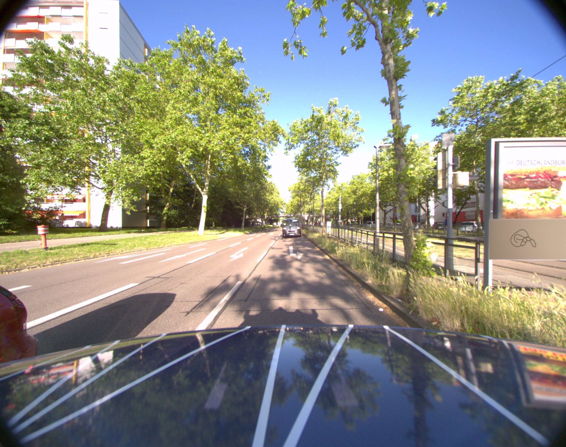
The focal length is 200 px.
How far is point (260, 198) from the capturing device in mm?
45139

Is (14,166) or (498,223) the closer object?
(498,223)

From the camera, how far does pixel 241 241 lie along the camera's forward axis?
65.4ft

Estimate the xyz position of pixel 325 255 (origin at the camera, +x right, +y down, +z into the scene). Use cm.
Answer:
(187, 136, 906)

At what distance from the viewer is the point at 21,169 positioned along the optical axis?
578 inches

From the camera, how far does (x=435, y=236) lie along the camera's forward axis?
1700 centimetres

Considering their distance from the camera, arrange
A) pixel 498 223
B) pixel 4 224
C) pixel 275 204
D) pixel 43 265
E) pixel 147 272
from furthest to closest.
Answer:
pixel 275 204
pixel 4 224
pixel 43 265
pixel 147 272
pixel 498 223

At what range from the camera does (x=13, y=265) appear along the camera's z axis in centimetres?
778

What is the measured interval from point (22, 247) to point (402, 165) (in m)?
19.0

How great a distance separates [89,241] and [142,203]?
24.1 metres

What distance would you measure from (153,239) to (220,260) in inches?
407

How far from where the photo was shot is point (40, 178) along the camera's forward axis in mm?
13040

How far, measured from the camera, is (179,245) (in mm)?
16122

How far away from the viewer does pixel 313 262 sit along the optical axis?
8394 millimetres

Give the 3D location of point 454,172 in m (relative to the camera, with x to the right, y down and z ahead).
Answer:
(4.68, -1.45, 5.47)

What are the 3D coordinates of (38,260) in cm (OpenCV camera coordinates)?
(-1068, 150, 865)

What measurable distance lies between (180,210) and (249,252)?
106 feet

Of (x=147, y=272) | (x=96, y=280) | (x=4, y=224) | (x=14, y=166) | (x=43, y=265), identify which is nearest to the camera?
(x=96, y=280)

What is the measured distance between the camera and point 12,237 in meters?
13.2

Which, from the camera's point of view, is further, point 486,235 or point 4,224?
point 4,224

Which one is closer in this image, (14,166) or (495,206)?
(495,206)

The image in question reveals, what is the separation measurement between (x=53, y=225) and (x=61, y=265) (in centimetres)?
1366

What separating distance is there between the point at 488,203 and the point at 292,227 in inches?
737
